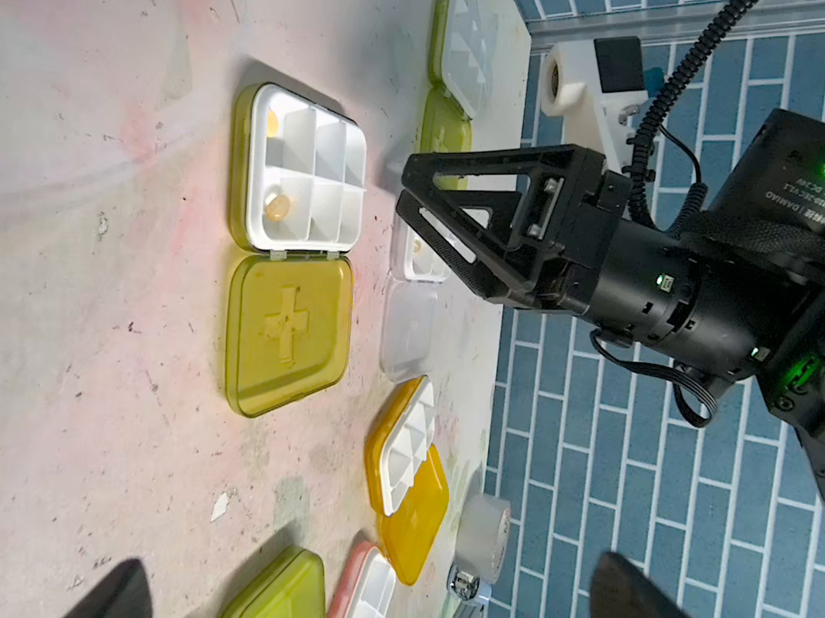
the white compartmented tray at (x=307, y=146) left-right offset from the fingertips (millimetres) = left 30
the white compartmented tray at (x=307, y=146) depth along approach from fingertips (millimetres) = 183
the white compartmented tray at (x=307, y=146) vertical displacement from TCP boresight, wrist camera (millimetres) = up 26
